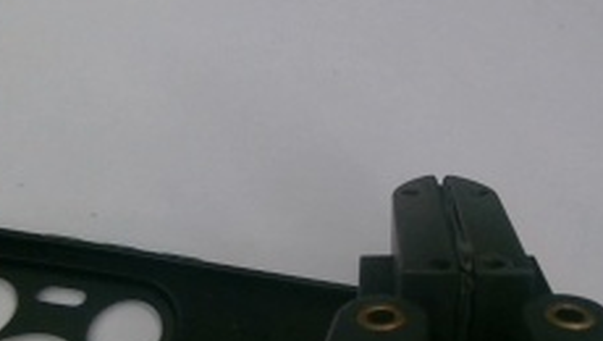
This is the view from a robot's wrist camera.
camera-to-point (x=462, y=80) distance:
21.5 centimetres
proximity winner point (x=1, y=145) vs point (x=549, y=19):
Point (x=1, y=145)
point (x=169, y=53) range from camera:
20.8 centimetres
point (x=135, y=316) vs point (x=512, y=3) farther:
Point (x=512, y=3)
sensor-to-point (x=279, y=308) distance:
15.4 centimetres
